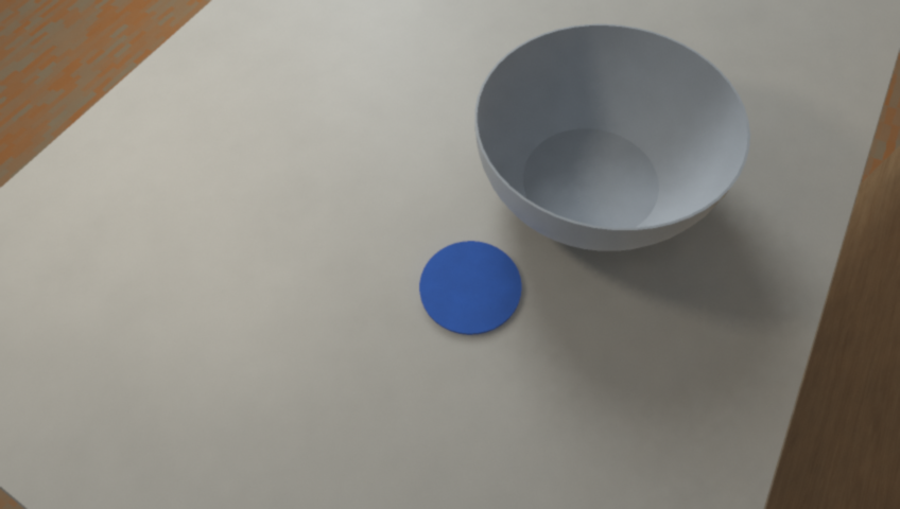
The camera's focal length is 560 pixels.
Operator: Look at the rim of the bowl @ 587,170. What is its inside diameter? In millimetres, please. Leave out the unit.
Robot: 236
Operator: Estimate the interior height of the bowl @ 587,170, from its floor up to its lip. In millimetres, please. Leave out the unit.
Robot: 98
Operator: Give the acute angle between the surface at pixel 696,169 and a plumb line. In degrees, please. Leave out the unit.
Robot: 35
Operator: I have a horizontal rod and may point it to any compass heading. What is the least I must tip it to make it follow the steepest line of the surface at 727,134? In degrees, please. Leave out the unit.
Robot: 78
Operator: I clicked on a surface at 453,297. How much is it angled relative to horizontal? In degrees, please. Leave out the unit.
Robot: 0
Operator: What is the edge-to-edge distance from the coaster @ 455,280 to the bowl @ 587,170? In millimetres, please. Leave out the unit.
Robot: 38
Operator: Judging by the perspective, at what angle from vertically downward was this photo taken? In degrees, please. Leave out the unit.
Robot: 29
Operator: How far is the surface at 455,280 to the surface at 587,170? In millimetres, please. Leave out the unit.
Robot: 190
